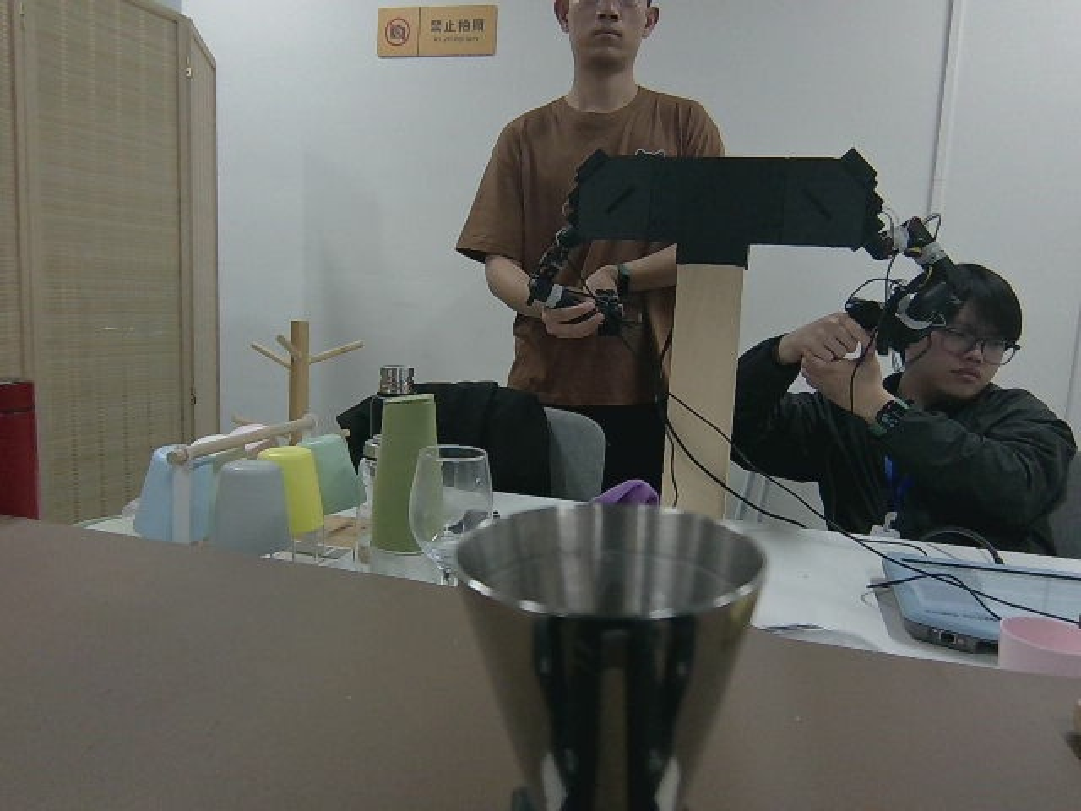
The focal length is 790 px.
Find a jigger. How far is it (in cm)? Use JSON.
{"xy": [598, 700], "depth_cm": 20.5}
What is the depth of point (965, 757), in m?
0.421
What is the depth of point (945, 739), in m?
0.439
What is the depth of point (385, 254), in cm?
260.5
